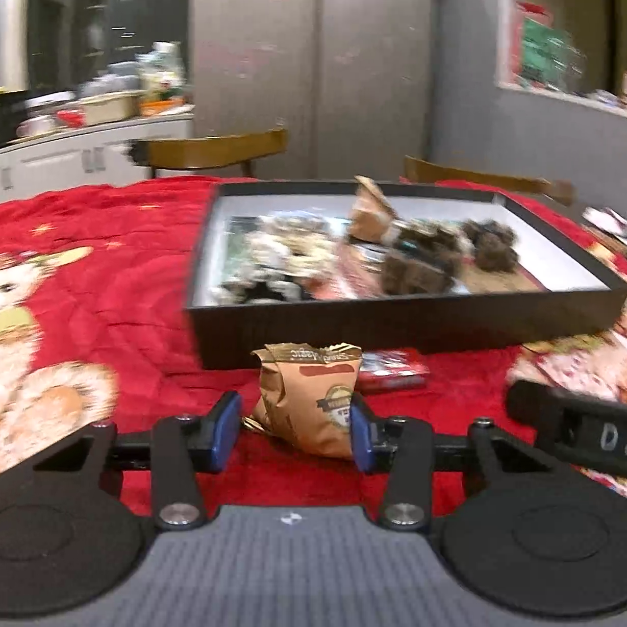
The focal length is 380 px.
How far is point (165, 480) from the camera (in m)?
0.070
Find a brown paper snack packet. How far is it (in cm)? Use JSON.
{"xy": [311, 399], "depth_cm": 13.5}
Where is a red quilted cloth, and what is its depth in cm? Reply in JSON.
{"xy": [130, 296], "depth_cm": 26.2}
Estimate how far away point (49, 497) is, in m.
0.056
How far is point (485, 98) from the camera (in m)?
1.110
